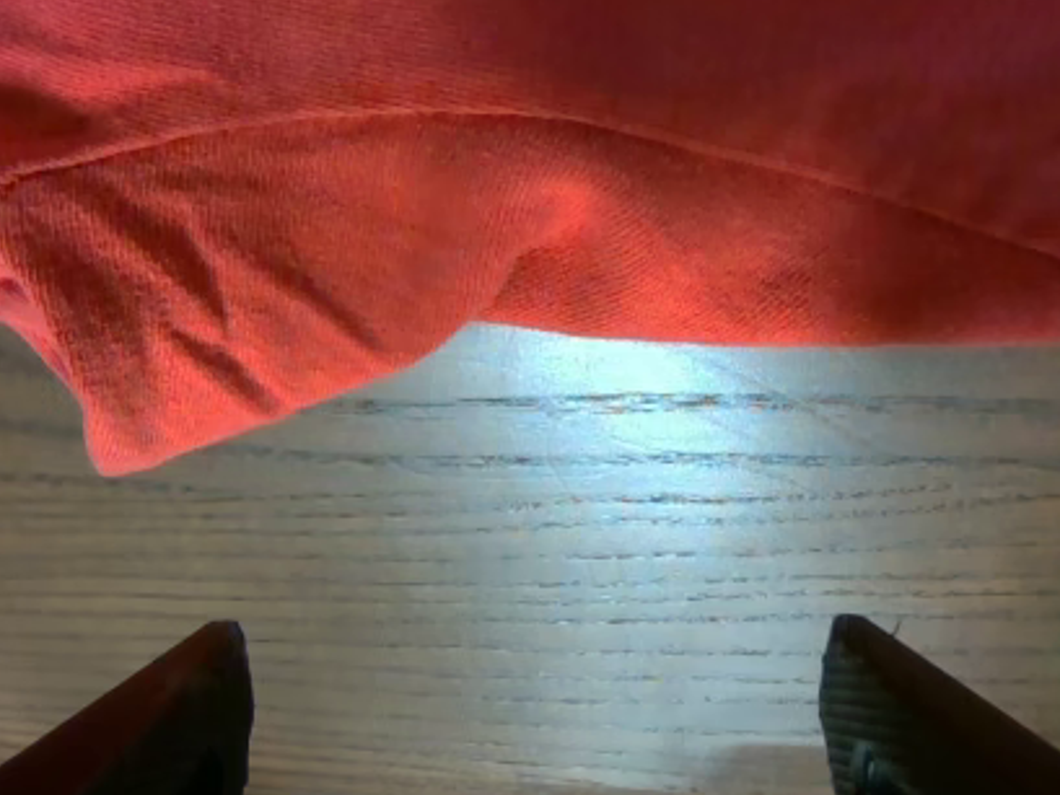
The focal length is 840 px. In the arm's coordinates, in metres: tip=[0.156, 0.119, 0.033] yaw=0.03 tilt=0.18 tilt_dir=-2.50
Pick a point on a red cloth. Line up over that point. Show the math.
Red cloth: at (260, 146)
Where the gripper would land: (576, 439)
Offset right in the picture ≈ -0.040 m
Offset up in the picture ≈ 0.050 m
Picture right, in the arm's axes = (cos(yaw), sin(yaw)) = (cos(0.03), sin(0.03)) = (1.000, 0.030)
Picture up, in the arm's axes = (-sin(yaw), cos(yaw)) = (-0.030, 1.000)
Move = offset right × picture right + offset up × picture up = -0.040 × (1.000, 0.030) + 0.050 × (-0.030, 1.000) = (-0.042, 0.049) m
Goal = tip + move = (0.156, 0.119) + (-0.042, 0.049) = (0.114, 0.168) m
Length of the move = √((-0.042)² + 0.049²) = 0.065 m
Already lined up (within 0.02 m)? 0.065 ≥ 0.02, so no
